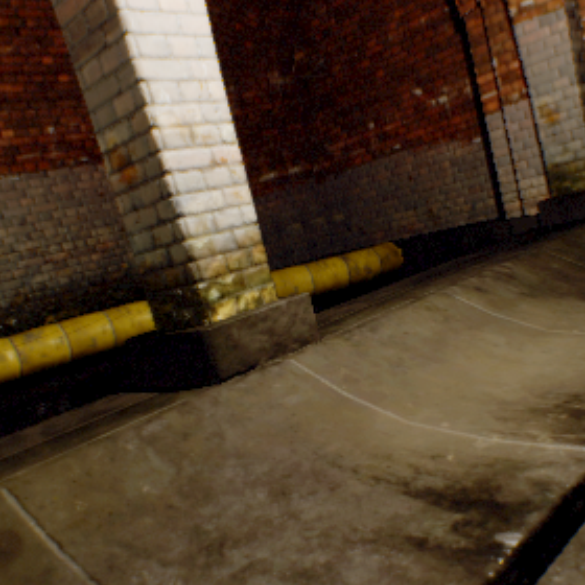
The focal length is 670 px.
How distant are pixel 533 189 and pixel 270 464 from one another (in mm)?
5273

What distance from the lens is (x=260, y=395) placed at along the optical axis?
2.60 metres

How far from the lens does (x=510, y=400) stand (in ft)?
8.39

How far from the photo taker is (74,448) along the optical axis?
2274 mm

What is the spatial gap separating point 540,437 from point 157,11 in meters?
2.24

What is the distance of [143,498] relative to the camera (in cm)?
203

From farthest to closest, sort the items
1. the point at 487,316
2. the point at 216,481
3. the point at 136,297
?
1. the point at 136,297
2. the point at 487,316
3. the point at 216,481

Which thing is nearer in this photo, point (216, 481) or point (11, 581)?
point (11, 581)

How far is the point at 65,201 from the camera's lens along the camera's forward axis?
7844mm

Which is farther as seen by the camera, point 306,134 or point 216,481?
point 306,134

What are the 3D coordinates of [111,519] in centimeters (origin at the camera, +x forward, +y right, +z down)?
(194, -53, 67)

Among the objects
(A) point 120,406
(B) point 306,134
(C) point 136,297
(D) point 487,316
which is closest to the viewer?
(A) point 120,406

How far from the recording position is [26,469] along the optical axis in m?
2.16

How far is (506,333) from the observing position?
3.31m

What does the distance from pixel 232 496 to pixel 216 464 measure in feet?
0.58

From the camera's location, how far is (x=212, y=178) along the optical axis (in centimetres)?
295

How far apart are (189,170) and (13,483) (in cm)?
144

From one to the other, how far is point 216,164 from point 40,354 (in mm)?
4047

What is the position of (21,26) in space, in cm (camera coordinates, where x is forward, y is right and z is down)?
(738, -285, -280)

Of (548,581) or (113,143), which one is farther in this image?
(113,143)

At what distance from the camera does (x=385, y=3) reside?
8087mm

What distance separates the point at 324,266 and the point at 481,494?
615 centimetres

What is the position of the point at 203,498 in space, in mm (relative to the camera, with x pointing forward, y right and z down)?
(2044, -271, 641)
